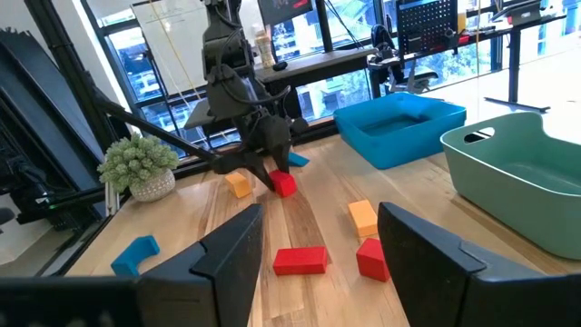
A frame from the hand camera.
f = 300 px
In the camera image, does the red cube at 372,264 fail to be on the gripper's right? No
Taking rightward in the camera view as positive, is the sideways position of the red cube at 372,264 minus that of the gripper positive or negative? Positive
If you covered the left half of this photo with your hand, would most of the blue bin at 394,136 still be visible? Yes
